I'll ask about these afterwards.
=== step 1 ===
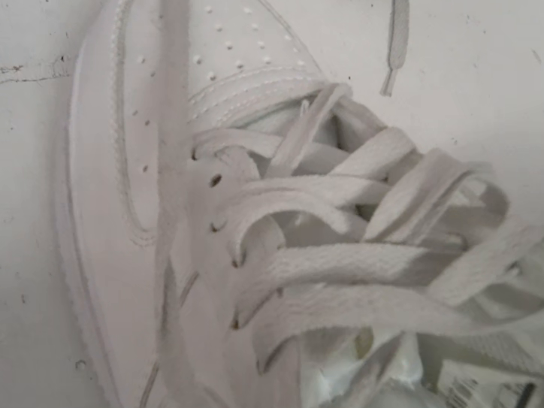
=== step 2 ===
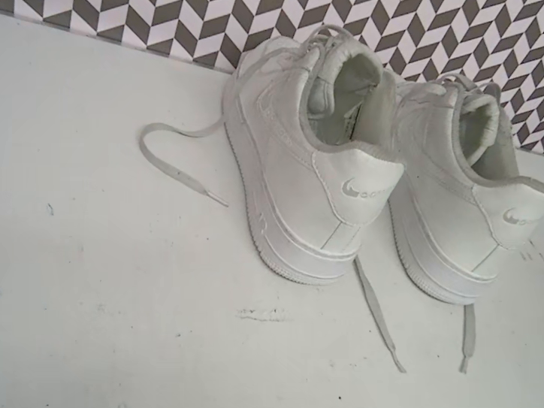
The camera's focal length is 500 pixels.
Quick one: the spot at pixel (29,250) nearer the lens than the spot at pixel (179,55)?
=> Yes
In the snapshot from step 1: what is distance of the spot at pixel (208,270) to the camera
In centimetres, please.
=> About 11.5 centimeters
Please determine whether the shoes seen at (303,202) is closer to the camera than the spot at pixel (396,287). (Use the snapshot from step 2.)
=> Yes
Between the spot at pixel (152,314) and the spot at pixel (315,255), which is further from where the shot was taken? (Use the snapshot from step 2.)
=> The spot at pixel (315,255)
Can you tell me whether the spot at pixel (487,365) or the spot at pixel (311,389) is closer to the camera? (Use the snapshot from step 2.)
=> The spot at pixel (311,389)
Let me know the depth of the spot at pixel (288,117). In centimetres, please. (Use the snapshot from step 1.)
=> About 16.5 centimeters
